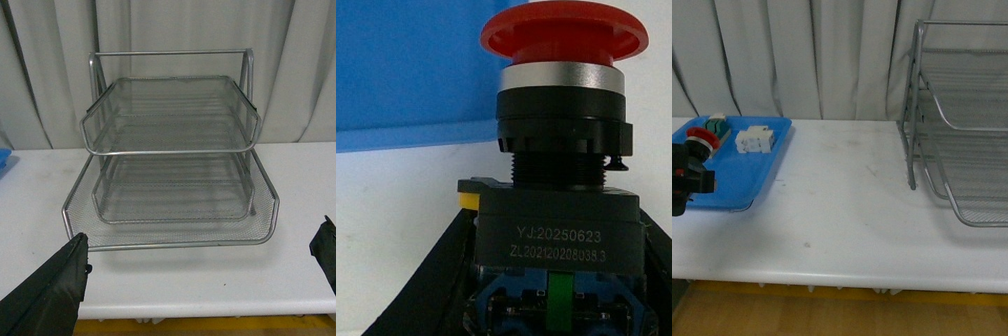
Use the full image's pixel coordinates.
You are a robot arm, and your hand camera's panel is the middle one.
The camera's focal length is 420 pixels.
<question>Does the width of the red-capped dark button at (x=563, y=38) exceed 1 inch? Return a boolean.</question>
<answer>False</answer>
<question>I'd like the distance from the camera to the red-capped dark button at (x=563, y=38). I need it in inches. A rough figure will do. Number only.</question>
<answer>3</answer>
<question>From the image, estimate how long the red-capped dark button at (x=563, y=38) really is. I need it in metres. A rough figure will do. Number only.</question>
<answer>0.03</answer>
